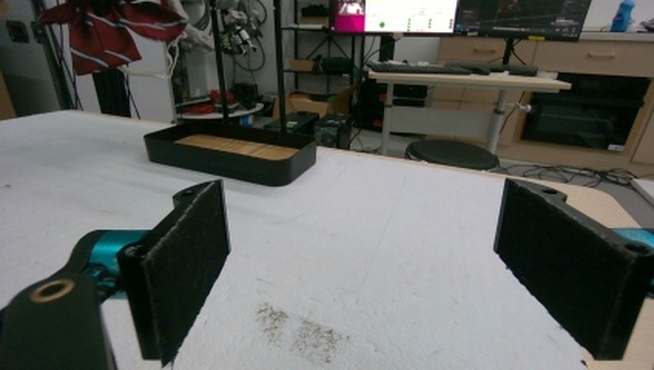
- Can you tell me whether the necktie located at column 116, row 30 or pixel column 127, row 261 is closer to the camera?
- Pixel column 127, row 261.
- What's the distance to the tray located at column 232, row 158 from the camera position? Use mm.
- About 359 millimeters.
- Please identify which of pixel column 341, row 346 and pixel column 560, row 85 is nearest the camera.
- Pixel column 341, row 346.
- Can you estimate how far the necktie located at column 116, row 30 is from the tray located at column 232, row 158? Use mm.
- About 192 millimeters.
